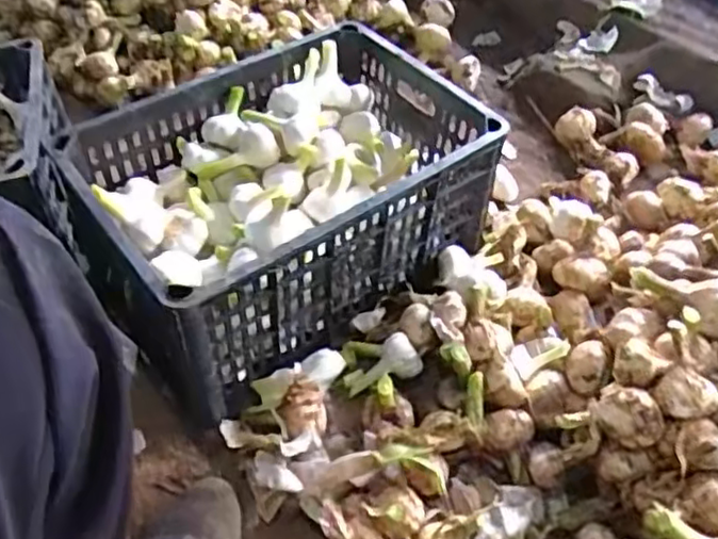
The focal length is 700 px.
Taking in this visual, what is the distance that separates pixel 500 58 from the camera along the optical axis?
1417 mm

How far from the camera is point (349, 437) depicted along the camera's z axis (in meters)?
0.759

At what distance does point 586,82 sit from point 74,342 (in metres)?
0.915

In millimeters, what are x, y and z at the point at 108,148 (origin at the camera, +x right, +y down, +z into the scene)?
(-291, -140, 789)

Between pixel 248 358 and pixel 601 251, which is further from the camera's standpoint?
pixel 601 251

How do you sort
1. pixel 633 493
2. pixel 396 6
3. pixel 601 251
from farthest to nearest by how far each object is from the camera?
pixel 396 6 → pixel 601 251 → pixel 633 493

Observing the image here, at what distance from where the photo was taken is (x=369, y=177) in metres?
0.861

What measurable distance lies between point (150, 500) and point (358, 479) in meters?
0.217

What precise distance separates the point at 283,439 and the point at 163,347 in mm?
197

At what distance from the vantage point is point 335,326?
854 millimetres

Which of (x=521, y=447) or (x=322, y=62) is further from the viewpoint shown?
(x=322, y=62)

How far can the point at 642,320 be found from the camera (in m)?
0.747

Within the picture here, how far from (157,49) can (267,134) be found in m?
0.399

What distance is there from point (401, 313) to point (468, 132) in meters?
0.231

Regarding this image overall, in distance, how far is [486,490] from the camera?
74.4 cm

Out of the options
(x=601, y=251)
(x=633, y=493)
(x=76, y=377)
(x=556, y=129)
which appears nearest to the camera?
(x=76, y=377)

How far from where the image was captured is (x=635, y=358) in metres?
0.691

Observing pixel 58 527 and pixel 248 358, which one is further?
pixel 248 358

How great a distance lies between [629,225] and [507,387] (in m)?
0.356

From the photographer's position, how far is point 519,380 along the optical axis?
2.504 feet

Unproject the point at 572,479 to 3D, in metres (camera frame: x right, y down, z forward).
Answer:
(0.227, 0.223, 0.773)

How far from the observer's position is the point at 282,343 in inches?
30.40

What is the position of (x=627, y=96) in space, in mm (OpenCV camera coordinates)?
(412, -267, 1075)
